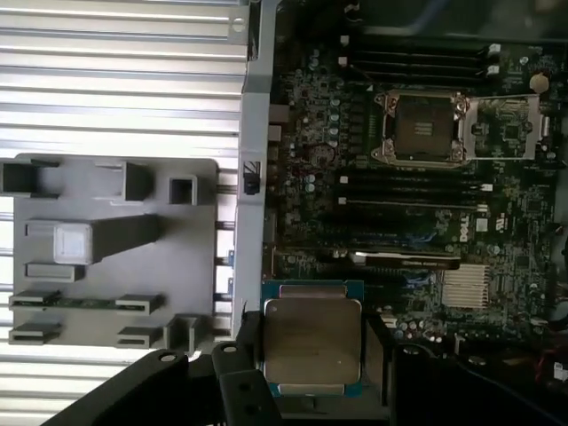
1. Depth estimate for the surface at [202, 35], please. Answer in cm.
roughly 37.2 centimeters
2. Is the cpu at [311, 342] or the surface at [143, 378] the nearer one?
the surface at [143, 378]
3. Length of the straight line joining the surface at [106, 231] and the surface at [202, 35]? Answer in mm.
roughly 236 millimeters
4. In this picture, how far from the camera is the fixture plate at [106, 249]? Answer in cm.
roughly 26.3 centimeters
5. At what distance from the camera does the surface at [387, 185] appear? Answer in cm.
roughly 35.6 centimeters
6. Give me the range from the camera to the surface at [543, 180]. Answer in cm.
roughly 36.1 centimeters
